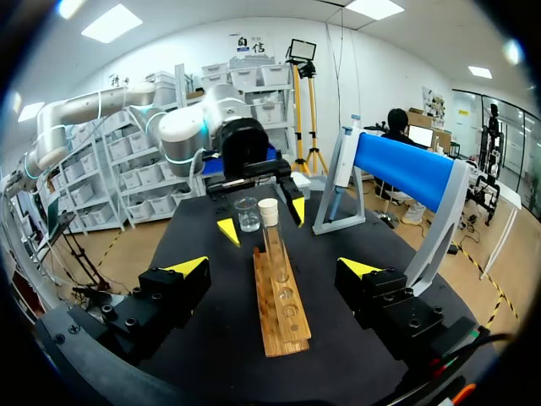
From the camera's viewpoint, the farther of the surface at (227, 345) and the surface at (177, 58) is the surface at (177, 58).
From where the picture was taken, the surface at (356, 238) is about 17 inches away.
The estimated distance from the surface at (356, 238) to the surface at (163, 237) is 23 inches.
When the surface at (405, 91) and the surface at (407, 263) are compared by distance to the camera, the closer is the surface at (407, 263).
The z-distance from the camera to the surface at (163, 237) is 20 inches.
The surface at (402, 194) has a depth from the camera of 49 inches.
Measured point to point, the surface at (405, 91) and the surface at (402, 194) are 107 inches apart.
